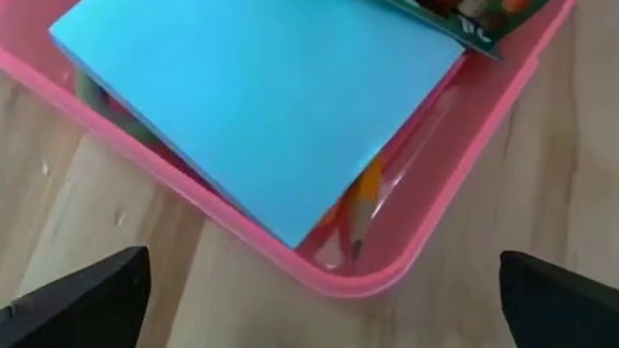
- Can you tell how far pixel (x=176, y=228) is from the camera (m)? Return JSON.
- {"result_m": 0.128}
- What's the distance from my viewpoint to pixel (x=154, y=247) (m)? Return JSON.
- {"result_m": 0.126}
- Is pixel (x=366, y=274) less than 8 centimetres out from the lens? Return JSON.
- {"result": false}
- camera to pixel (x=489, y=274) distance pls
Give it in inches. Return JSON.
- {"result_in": 4.8}
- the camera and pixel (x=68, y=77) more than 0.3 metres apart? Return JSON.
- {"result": false}
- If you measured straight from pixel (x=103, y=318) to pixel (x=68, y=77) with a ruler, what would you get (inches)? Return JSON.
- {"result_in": 3.6}
